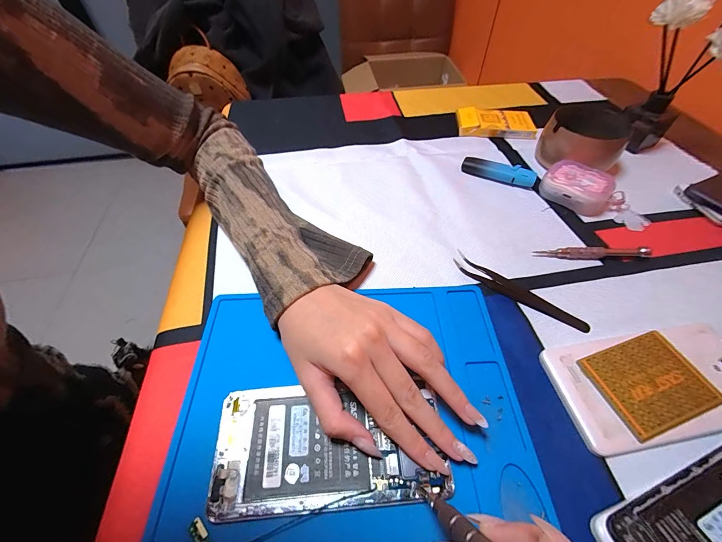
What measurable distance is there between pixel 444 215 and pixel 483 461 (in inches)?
8.89

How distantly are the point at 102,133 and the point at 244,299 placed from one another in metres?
0.18

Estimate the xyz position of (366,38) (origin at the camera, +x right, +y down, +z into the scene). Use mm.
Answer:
(19, -841, 1145)

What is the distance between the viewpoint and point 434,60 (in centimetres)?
107.7

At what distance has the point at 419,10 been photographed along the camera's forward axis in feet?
3.52

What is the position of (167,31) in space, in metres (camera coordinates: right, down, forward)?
(-0.465, -0.578, 0.762)

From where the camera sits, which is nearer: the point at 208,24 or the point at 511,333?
the point at 511,333

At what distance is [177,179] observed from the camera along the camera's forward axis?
1.62m

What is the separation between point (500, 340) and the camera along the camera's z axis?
0.25 m

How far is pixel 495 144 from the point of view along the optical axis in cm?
42.8

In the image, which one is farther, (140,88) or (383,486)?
(140,88)

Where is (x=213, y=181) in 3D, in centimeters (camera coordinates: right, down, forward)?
(-14.0, -8.5, 30.1)

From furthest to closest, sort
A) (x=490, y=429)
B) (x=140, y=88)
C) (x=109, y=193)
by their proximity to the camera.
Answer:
1. (x=109, y=193)
2. (x=140, y=88)
3. (x=490, y=429)

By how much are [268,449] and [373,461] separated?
0.07m

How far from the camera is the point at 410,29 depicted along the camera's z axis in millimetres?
1114

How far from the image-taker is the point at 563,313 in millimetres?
261

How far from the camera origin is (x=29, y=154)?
1442mm

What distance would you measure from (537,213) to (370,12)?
112.6cm

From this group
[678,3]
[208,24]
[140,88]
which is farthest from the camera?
[208,24]

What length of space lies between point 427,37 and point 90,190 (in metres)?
1.65

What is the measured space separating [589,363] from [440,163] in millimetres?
272

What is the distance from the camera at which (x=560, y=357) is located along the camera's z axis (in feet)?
0.76

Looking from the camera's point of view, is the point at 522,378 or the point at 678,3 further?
the point at 678,3
